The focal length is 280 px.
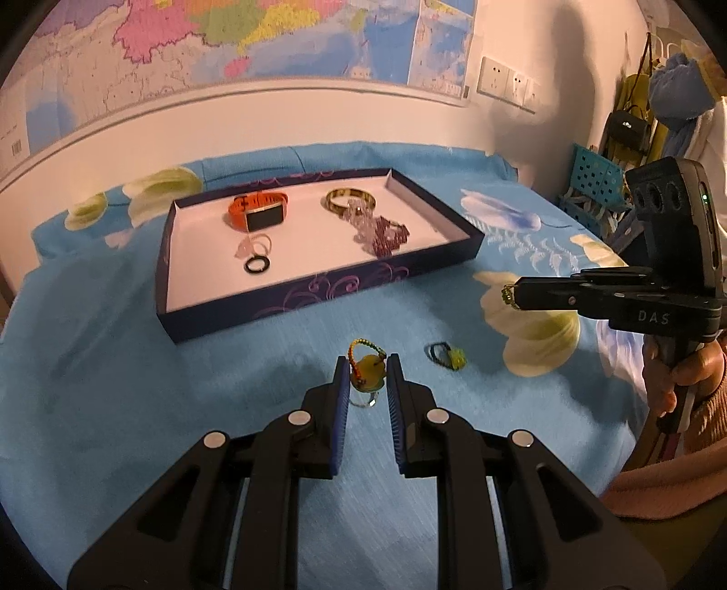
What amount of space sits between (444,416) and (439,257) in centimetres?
19.1

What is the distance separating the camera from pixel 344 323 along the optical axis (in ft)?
0.669

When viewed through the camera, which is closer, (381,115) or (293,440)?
(293,440)

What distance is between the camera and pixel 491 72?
406 millimetres

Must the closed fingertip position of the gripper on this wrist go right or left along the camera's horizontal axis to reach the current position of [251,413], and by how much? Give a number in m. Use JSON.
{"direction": "left", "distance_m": 0.067}

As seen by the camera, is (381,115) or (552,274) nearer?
(552,274)

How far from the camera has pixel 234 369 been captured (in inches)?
6.38

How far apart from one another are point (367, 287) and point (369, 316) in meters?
0.029

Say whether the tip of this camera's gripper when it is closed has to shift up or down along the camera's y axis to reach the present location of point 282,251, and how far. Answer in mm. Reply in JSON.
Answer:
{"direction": "up", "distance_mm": 74}

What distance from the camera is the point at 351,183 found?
0.358 metres

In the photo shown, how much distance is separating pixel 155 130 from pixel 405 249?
14.70 inches

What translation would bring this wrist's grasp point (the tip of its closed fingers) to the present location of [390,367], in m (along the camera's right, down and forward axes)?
(0.010, -0.004, -0.018)

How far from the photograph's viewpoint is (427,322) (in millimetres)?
214

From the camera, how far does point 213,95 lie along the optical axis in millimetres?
265

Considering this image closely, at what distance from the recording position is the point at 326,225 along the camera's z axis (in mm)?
293

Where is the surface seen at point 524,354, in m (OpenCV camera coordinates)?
(0.130, 0.051, 0.200)

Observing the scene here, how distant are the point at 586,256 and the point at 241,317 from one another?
477mm

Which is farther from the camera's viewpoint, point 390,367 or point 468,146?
point 468,146

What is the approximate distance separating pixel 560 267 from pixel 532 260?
4.9cm

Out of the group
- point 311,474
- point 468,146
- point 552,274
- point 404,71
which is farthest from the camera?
point 468,146

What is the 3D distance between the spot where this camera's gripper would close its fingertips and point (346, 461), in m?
0.059

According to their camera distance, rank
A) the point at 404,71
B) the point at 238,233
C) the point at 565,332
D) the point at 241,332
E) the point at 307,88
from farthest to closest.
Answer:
the point at 404,71
the point at 307,88
the point at 238,233
the point at 565,332
the point at 241,332

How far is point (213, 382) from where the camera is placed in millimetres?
152

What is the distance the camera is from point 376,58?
0.325 m

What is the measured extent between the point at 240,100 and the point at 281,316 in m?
0.317

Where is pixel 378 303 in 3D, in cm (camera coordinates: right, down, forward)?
(1.0, 0.9, 22.2)

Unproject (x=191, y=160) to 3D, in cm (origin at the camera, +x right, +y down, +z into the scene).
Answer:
(-24.9, -18.8, 30.9)
